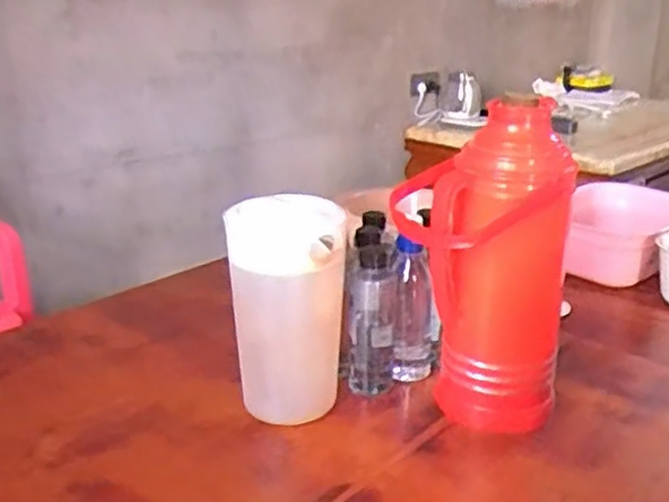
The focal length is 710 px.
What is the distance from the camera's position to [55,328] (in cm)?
105.8

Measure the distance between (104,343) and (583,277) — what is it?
78.3cm

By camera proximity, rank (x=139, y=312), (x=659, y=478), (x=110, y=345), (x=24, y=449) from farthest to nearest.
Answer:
1. (x=139, y=312)
2. (x=110, y=345)
3. (x=24, y=449)
4. (x=659, y=478)

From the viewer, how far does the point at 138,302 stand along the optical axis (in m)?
1.156

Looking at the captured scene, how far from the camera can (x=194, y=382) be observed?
2.901ft

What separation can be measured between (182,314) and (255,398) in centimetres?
32.5

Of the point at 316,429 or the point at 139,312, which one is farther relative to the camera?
the point at 139,312

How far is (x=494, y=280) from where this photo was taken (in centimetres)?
76.1

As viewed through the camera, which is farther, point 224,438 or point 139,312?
point 139,312

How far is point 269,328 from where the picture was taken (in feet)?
2.632

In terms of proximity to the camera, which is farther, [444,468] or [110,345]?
[110,345]

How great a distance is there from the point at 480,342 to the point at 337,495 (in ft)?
0.855

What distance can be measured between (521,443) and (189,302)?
23.13 inches

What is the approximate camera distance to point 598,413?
2.731 ft

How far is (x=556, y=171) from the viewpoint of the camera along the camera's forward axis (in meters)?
0.709

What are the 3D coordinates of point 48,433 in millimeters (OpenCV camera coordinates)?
(-312, 199, 796)

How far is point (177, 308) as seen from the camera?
1147 mm

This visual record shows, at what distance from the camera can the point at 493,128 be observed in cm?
72.0

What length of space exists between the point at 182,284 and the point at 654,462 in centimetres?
76.4

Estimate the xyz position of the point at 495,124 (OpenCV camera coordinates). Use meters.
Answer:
(0.165, -0.129, 0.723)

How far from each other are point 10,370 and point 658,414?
0.798m

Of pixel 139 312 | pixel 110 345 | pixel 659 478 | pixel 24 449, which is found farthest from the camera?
pixel 139 312

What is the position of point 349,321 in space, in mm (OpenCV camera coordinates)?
(19, 85, 860)
